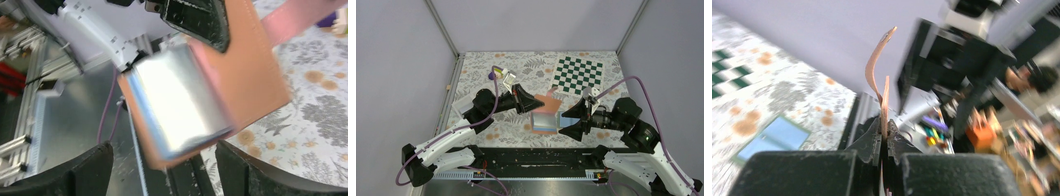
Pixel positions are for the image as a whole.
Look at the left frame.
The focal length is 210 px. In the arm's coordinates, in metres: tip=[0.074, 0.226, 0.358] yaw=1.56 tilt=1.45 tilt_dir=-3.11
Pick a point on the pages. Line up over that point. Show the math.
Pages: at (181, 101)
Spot straight below the gripper: (178, 161)
Gap right in the image: about 0.008 m
Gap up in the image: about 0.048 m
Image right, in the arm's axes = (cos(yaw), sin(yaw)) = (cos(1.56), sin(1.56)) = (0.011, 1.000)
Image up, in the arm's axes = (-sin(yaw), cos(yaw)) = (-1.000, 0.011)
Move = gap right * image right + gap up * image up = 0.008 * (0.011, 1.000) + 0.048 * (-1.000, 0.011) = (-0.048, 0.009) m
New position = tip + move = (0.074, 0.226) + (-0.048, 0.009) = (0.026, 0.235) m
Distance to move = sqrt((-0.048)^2 + 0.009^2) = 0.049 m
Lined up to begin with (within 0.02 m)? 0.049 >= 0.02, so no
